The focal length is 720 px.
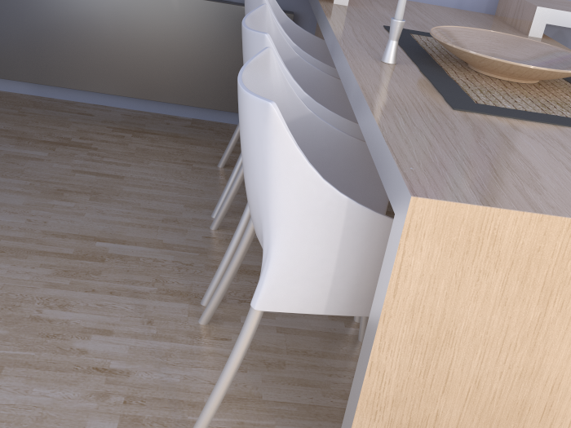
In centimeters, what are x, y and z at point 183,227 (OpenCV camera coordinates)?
(-35, 4, 251)

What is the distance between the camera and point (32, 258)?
2.17m

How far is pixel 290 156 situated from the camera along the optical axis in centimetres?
132

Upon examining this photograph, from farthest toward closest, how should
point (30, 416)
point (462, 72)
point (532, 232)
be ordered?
point (462, 72) → point (30, 416) → point (532, 232)

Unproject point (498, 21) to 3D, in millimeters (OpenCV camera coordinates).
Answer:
(953, -860, 3208)

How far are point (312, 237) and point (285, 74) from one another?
602 millimetres

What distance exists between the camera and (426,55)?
224 centimetres

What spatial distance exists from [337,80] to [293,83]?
0.48m

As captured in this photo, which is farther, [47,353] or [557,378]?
[47,353]

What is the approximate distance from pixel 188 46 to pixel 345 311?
216 cm

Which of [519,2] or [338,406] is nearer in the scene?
[338,406]

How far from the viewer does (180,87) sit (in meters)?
3.39

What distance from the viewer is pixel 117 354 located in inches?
72.2

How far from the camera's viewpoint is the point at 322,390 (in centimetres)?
183

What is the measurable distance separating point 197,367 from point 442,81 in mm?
993

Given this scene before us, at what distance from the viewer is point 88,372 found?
176cm

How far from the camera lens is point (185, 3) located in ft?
10.6

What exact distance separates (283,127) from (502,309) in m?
0.51

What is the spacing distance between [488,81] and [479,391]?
3.34ft

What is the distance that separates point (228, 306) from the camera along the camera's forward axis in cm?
211

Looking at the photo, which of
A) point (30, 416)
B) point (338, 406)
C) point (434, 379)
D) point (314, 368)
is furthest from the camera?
point (314, 368)

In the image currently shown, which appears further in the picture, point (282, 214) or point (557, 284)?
point (282, 214)

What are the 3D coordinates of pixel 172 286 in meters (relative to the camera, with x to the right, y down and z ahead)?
(-0.34, 0.22, 2.16)
